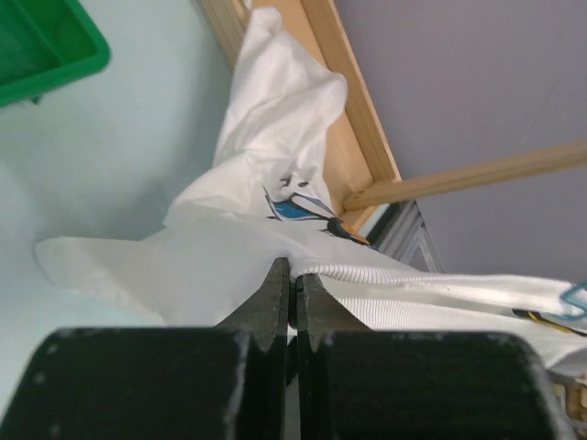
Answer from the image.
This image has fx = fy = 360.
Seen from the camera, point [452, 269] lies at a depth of 871 millimetres.
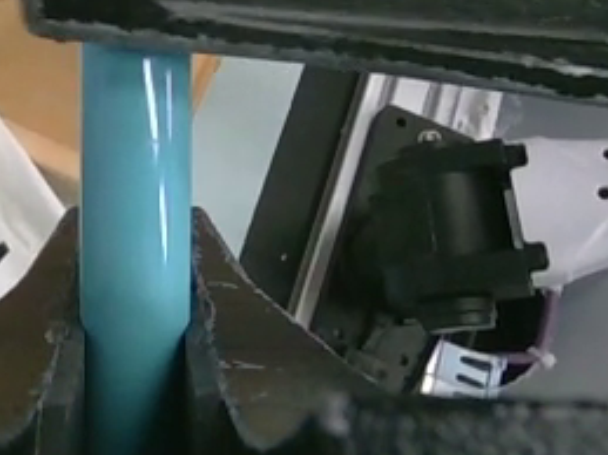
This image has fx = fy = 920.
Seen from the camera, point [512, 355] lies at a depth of 582 millimetres.
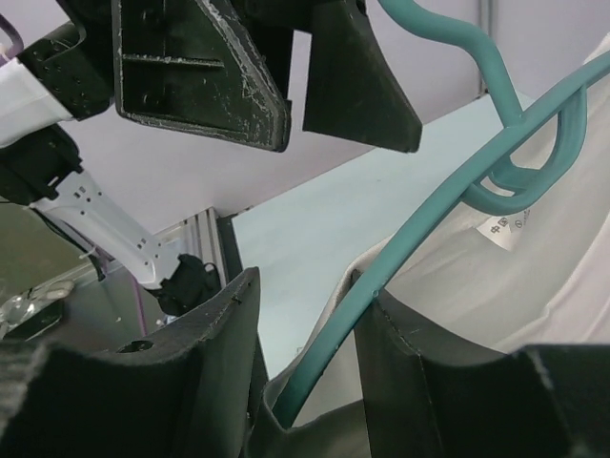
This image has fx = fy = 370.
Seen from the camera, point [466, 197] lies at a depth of 118 millimetres.
